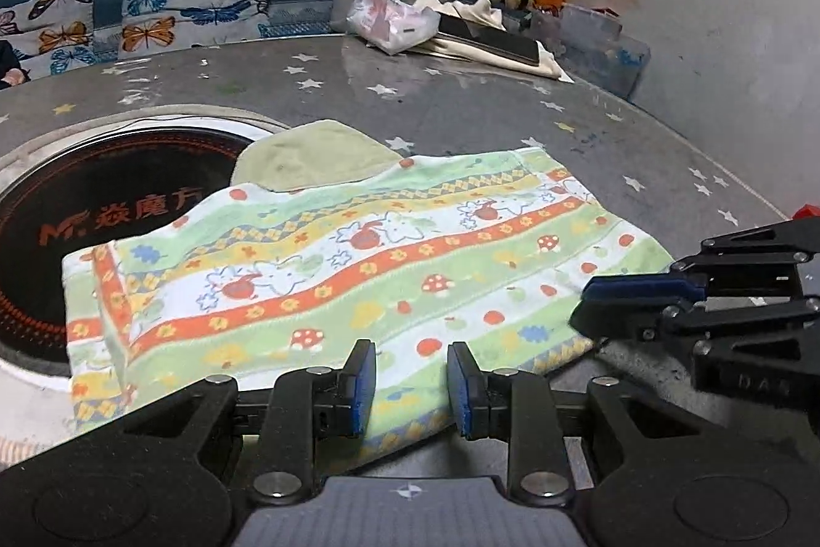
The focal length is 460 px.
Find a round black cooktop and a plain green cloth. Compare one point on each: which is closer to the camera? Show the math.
Round black cooktop: pixel (94, 227), depth ≈ 23.1 cm
Plain green cloth: pixel (315, 158), depth ≈ 28.2 cm
Comparison: 23.1 < 28.2
Closer to the camera: round black cooktop
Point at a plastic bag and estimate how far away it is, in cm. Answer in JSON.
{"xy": [390, 17], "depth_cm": 51.8}
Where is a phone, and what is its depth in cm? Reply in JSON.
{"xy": [489, 41], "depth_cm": 59.6}
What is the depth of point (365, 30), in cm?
55.9
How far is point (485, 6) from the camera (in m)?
0.62
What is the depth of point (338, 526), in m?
0.05
